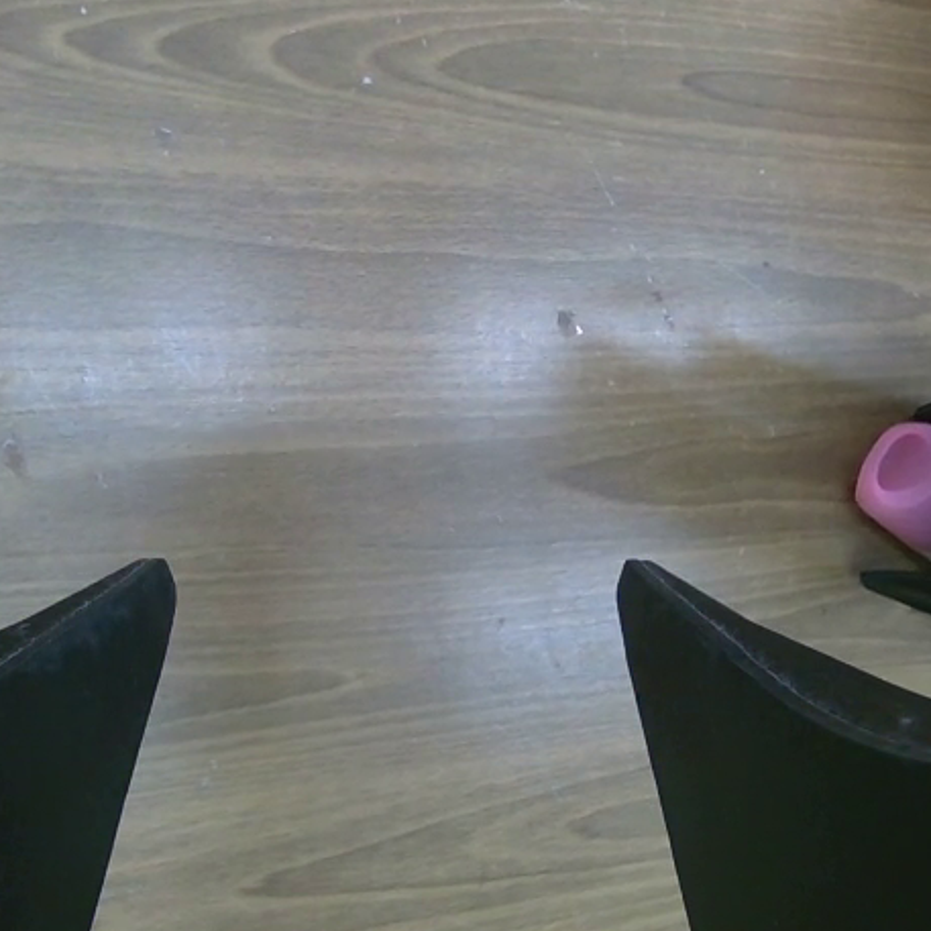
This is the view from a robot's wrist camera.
The approach depth from the fingertips to the pink cap located at (925, 487) is about 10.5 centimetres.
